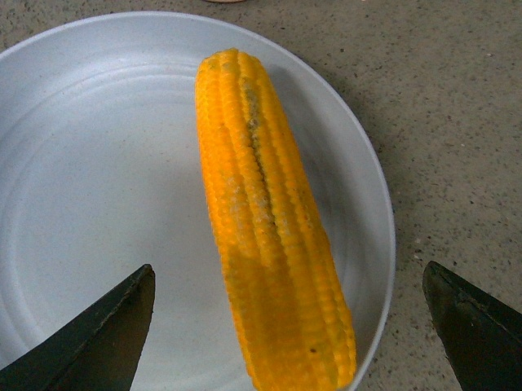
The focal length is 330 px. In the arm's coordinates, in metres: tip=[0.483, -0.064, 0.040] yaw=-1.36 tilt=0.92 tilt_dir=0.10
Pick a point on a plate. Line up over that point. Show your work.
Plate: pixel (102, 195)
Spot straight below the gripper: (270, 282)
Error right in the picture ≈ -0.081 m
Error up in the picture ≈ 0.046 m
Picture right, in the arm's axes = (cos(yaw), sin(yaw)) = (cos(-1.36), sin(-1.36)) = (0.209, -0.978)
Picture up, in the arm's axes = (-sin(yaw), cos(yaw)) = (0.978, 0.209)
Move = error right × picture right + error up × picture up = -0.081 × (0.209, -0.978) + 0.046 × (0.978, 0.209) = (0.028, 0.089) m
Goal = tip + move = (0.483, -0.064) + (0.028, 0.089) = (0.511, 0.025) m
Length of the move = √(0.028² + 0.089²) = 0.093 m
Lined up to begin with (within 0.02 m)? 0.093 ≥ 0.02, so no
